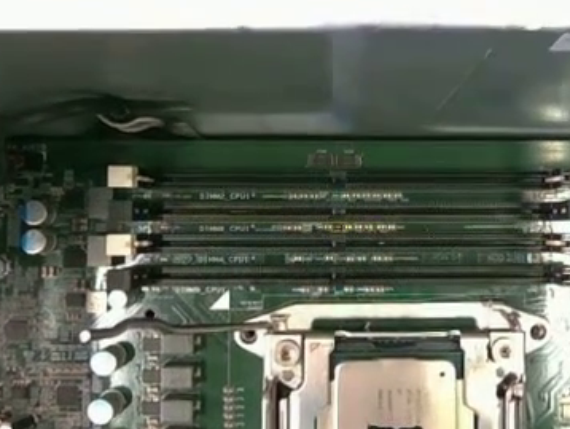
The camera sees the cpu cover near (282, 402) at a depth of 20.2 cm.
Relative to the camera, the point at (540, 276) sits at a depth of 19.8 cm.
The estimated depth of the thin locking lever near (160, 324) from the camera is 20.8 cm.
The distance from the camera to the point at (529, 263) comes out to 19.8 cm.
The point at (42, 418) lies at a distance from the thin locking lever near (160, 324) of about 4.9 cm.
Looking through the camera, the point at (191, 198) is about 20.9 cm away.
